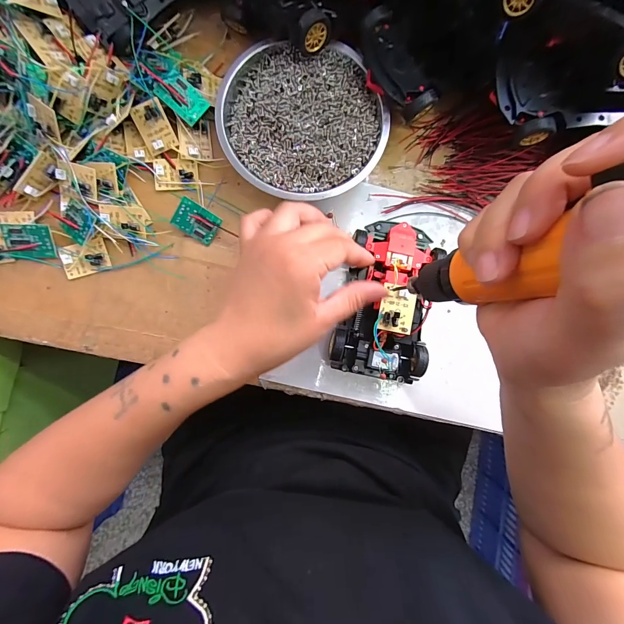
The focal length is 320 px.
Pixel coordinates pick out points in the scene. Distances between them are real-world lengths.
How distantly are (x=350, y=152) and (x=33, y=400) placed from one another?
0.507 metres

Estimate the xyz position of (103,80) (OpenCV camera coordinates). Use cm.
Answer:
(-17.9, -19.9, 27.8)

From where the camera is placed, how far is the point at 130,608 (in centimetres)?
15.9

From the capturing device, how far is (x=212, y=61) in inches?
12.41

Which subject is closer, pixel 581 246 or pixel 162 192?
pixel 581 246

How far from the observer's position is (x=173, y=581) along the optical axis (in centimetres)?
17.2

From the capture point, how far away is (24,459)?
209 millimetres

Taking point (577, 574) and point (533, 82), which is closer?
point (577, 574)

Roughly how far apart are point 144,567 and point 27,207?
31.0 cm

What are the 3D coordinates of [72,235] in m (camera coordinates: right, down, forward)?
(-0.214, -0.069, 0.289)

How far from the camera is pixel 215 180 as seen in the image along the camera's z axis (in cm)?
30.9

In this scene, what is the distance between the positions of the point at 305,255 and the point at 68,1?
12.42 inches

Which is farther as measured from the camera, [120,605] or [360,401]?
[360,401]

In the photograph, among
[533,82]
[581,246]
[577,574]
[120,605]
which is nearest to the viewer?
[581,246]

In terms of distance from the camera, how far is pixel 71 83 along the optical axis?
0.269 meters

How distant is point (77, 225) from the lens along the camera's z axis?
286 millimetres

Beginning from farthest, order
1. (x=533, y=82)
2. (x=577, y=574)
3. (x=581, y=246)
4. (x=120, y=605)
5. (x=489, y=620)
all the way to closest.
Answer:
(x=533, y=82) > (x=577, y=574) > (x=489, y=620) > (x=120, y=605) > (x=581, y=246)

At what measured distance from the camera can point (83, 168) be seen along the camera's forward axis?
11.11 inches

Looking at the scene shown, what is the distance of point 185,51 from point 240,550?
41.5 centimetres

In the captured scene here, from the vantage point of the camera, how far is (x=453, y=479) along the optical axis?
0.440m

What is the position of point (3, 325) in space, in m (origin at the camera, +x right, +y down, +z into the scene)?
(-0.283, 0.013, 0.296)

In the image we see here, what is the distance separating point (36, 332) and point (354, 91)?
36.0cm

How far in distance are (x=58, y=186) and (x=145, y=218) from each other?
0.279 feet
